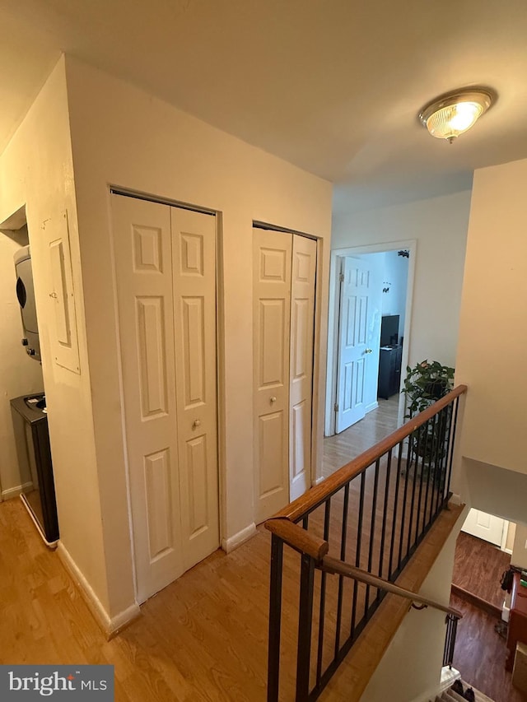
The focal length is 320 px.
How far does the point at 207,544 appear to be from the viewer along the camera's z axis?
6.31ft

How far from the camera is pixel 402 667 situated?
5.67 ft

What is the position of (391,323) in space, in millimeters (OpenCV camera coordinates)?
(2320, -507, 5797)

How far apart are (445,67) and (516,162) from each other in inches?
48.5

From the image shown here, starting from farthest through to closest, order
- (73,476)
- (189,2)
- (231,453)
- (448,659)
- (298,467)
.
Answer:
(448,659)
(298,467)
(231,453)
(73,476)
(189,2)

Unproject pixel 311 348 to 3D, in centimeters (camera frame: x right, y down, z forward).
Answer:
(37, -2, 247)

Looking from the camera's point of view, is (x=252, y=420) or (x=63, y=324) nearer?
(x=63, y=324)

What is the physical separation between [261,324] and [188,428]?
0.77 meters

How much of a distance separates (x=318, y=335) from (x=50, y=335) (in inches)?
68.1

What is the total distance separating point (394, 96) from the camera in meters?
1.37

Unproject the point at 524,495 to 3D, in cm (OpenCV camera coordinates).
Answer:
(207, 115, 254)

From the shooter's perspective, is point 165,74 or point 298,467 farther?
point 298,467

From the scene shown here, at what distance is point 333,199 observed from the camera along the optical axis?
291cm

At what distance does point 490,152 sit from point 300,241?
122 centimetres

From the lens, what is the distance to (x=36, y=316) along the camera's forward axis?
1.95 metres

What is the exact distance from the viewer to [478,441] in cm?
231

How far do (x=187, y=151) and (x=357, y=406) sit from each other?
3529 mm

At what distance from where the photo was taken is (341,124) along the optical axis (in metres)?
1.60

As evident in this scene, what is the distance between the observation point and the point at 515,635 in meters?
3.57

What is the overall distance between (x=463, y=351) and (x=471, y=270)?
0.57 m

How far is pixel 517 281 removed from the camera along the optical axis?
207 cm

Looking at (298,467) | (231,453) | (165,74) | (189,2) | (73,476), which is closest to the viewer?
(189,2)

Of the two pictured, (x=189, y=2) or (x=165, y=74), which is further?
(x=165, y=74)
